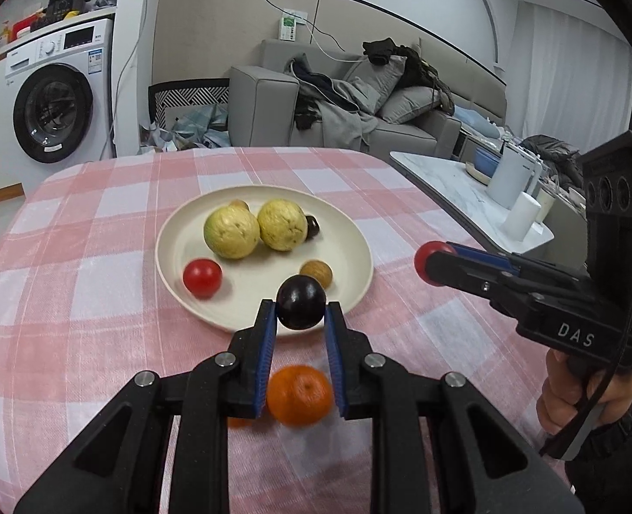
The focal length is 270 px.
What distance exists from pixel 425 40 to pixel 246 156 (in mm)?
2232

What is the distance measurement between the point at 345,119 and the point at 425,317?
1.100 m

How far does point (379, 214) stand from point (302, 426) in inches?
11.33

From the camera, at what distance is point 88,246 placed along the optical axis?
0.670 ft

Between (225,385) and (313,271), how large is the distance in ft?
0.485

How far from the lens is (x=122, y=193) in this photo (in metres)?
0.282

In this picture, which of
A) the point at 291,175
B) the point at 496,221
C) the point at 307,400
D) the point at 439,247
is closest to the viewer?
the point at 307,400

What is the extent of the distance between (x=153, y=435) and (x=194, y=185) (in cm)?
33.6

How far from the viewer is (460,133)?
4.875ft

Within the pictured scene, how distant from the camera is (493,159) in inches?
35.07

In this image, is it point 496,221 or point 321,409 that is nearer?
point 321,409

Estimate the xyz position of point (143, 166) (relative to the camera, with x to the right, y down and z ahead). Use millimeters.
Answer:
(-272, -140, 340)

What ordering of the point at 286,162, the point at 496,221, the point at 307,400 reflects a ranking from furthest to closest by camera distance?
the point at 496,221 → the point at 286,162 → the point at 307,400

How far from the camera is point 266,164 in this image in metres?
0.410

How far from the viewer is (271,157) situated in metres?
0.437

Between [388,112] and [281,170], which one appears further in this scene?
[388,112]

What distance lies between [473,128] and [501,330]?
6.960ft

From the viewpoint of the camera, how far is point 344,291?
234mm

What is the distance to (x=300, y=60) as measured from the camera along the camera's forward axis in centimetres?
111.4

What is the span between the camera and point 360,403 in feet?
0.228

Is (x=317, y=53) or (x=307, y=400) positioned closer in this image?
(x=307, y=400)

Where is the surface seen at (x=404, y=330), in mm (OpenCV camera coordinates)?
(78, 65, 221)

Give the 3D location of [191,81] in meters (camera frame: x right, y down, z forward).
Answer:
(-0.752, -1.070, 1.243)
